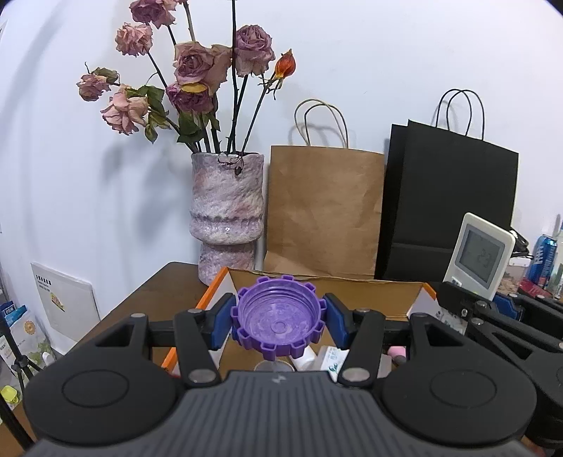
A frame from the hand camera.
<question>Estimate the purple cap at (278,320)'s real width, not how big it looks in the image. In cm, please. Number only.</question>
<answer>4.8</answer>
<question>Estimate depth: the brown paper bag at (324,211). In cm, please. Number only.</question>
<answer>44.3</answer>
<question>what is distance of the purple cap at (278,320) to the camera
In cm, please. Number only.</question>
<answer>13.8</answer>
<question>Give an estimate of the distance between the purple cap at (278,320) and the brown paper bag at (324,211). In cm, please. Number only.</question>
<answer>32.7</answer>
